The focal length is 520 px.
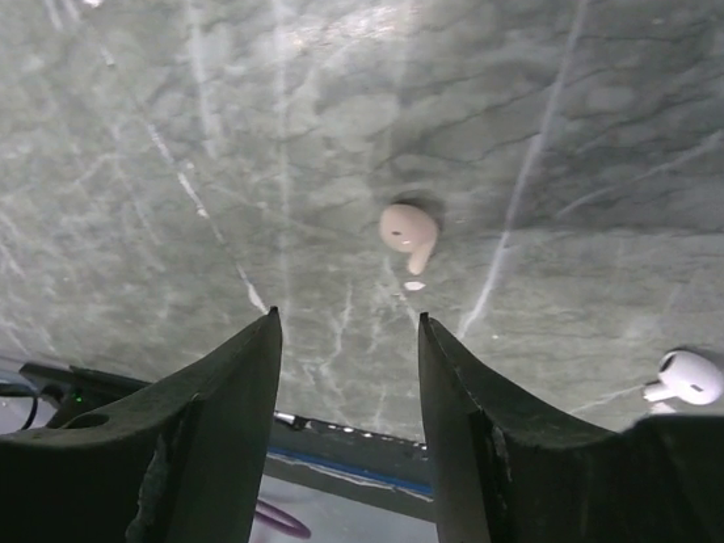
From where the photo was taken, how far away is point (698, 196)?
0.426ft

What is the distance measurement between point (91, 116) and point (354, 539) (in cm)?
46.7

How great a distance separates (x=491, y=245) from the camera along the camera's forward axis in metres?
0.168

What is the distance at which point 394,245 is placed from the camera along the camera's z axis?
0.586 ft

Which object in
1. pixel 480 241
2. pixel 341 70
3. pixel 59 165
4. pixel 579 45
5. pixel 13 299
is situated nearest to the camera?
pixel 579 45

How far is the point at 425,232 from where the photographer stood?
0.168 m

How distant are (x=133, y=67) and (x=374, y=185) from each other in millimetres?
89

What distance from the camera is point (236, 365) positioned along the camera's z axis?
0.101 meters

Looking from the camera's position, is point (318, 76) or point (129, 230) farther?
point (129, 230)

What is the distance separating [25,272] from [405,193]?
28.7cm

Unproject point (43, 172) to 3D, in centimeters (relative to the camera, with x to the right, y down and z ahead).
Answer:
(-14.7, -4.6, 23.7)

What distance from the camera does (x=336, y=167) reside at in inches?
6.62

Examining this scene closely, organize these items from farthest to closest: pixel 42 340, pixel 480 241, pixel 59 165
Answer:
pixel 42 340 → pixel 59 165 → pixel 480 241

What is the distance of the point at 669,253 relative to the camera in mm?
145

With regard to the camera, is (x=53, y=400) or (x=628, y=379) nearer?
(x=628, y=379)

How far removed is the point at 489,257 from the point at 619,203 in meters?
0.045

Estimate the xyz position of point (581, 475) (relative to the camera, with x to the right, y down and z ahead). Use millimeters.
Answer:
(18, 17, 42)

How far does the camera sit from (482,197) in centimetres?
15.6

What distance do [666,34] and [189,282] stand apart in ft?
0.735

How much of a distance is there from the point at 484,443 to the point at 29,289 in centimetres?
37.7

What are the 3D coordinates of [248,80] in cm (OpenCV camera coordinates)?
(-3.5, -5.8, 15.6)

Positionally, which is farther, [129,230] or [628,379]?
[129,230]

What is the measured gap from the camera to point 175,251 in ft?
0.801
